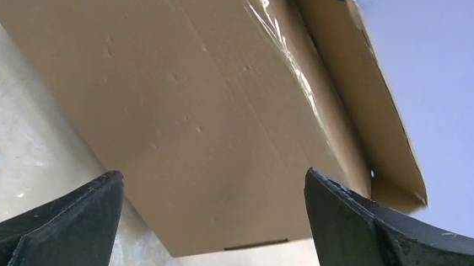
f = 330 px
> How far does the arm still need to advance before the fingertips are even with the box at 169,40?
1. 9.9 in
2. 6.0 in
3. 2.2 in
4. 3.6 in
4
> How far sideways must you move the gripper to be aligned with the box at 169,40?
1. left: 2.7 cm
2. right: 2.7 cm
1
